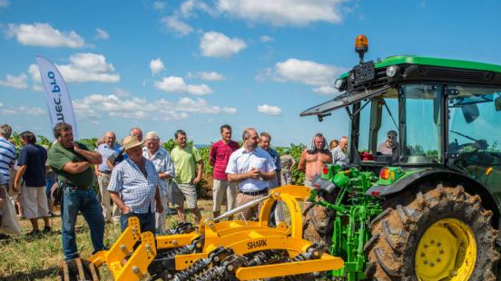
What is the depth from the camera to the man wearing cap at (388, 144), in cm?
473.0
